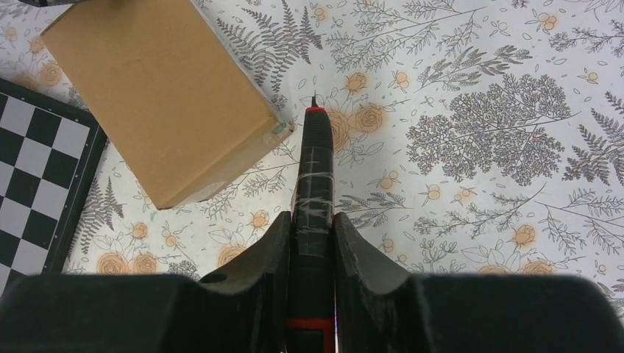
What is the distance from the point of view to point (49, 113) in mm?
345

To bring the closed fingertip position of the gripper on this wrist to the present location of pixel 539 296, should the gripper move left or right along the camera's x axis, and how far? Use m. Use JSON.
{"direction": "right", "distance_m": 0.024}

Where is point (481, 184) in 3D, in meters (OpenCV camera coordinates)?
(0.162, 0.004, 0.309)

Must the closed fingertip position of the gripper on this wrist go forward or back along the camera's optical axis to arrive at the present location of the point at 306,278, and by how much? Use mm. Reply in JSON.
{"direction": "back", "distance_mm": 34}

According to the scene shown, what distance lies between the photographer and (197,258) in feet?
1.135

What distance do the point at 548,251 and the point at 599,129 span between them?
0.124 m

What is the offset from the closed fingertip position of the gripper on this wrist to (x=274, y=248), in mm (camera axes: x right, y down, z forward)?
(-12, 3, -52)

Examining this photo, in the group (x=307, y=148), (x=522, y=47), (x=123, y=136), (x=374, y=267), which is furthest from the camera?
(x=522, y=47)

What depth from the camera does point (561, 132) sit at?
11.78 inches

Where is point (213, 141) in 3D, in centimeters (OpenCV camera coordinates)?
(-7.8, -2.9, 24.2)

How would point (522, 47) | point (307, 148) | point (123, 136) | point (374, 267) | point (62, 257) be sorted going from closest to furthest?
point (374, 267) < point (307, 148) < point (123, 136) < point (522, 47) < point (62, 257)

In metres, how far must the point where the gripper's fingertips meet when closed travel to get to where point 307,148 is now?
0.037

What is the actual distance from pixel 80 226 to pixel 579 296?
0.448 meters

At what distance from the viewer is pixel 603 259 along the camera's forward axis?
295 millimetres

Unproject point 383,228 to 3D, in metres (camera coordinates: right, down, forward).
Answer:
(0.069, 0.049, 0.321)

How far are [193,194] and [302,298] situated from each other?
0.600 ft

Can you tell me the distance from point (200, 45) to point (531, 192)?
1.059ft

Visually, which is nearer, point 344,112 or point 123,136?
point 123,136

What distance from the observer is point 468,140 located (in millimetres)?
310

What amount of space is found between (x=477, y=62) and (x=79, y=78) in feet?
1.160

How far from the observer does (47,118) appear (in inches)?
13.59

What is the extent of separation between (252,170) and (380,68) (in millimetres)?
169

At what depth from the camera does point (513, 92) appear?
0.999 ft

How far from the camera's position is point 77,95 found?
14.32 inches

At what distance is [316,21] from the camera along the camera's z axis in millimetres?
329

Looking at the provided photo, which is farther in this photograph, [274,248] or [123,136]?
[123,136]

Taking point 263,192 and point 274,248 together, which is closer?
point 274,248
